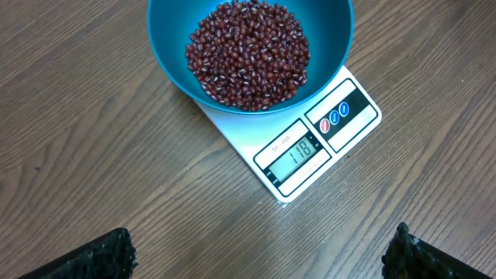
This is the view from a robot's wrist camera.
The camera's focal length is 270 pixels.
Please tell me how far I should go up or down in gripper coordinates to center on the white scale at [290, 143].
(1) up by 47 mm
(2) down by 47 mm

2

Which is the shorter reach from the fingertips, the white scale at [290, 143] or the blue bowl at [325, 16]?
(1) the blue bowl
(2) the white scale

2

